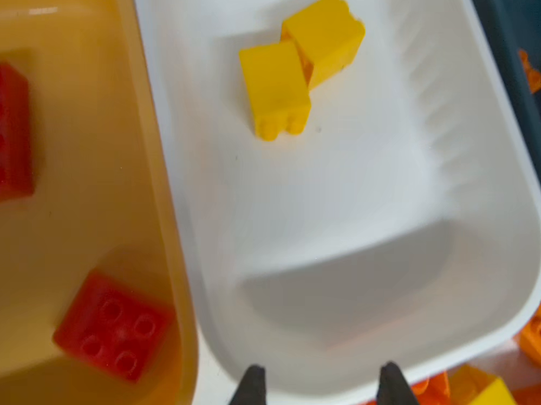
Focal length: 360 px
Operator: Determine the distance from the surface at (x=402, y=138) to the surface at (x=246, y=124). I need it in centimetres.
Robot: Roughly 10.0cm in a straight line.
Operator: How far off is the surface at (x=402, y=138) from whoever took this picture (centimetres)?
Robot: It's 22.6cm away.
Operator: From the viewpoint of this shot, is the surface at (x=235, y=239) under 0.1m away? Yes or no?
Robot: No.
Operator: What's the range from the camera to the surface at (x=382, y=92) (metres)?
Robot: Roughly 0.230m.
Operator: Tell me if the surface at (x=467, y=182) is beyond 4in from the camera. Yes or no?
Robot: Yes.
